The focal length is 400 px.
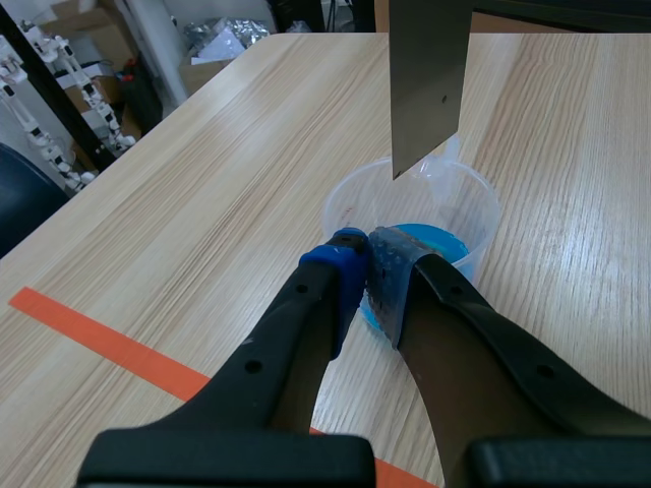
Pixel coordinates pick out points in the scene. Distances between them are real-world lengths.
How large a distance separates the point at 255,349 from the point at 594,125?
0.412m

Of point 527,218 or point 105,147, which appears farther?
point 105,147

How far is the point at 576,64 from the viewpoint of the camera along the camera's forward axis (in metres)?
0.439

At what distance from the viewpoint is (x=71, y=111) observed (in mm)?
1617

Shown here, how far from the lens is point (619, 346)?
0.231m

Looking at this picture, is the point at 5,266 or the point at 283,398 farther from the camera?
the point at 5,266

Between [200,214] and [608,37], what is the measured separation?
508 mm

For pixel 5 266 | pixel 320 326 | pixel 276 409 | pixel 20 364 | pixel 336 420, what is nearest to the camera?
pixel 276 409

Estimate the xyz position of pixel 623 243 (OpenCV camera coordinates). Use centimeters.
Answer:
(20.5, -0.5, 27.6)

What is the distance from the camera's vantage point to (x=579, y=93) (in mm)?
403

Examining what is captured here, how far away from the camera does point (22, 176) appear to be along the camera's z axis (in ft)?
1.611

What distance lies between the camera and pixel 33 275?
1.202ft

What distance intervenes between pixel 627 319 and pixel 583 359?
0.041 meters

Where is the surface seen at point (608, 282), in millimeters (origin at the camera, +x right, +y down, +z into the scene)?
(183, 20, 259)

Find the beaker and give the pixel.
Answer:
(477, 203)

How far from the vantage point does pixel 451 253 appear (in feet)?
0.806

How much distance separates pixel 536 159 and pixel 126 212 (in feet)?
1.294

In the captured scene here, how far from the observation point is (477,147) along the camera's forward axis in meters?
0.374
